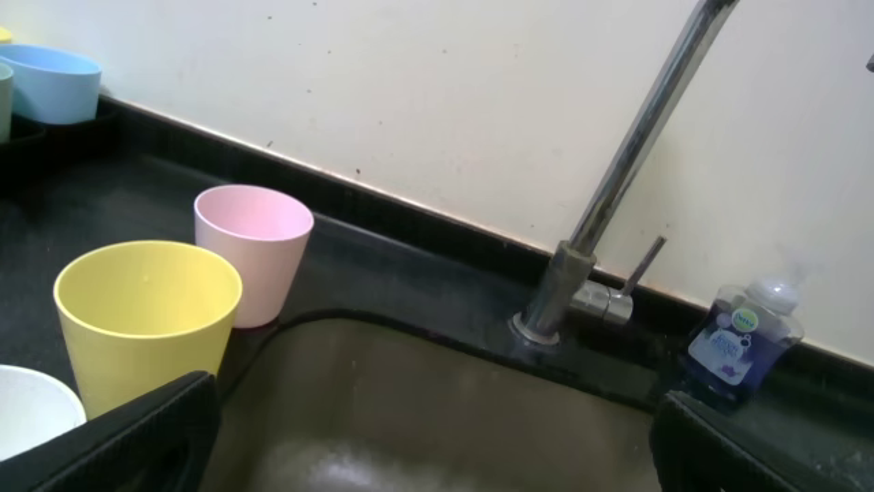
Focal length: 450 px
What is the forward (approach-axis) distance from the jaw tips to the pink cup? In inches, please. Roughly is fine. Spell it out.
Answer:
Nine inches.
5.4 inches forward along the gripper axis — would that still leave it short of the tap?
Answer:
Yes.
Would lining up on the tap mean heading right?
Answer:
Yes.
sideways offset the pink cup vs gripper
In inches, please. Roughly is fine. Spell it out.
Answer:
Left by six inches.
